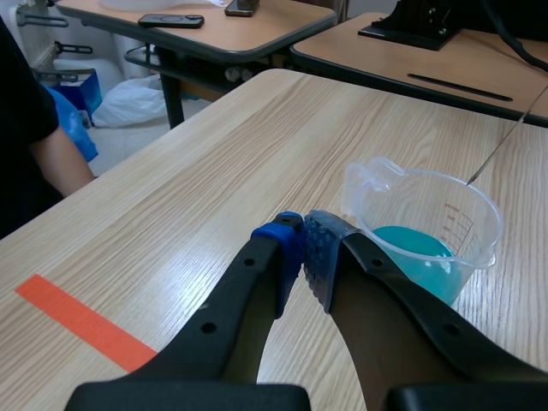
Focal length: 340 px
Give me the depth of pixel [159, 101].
approximately 196.3 cm
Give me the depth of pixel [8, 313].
approximately 25.8 cm
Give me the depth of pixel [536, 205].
approximately 36.3 cm
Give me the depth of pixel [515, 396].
approximately 4.2 cm
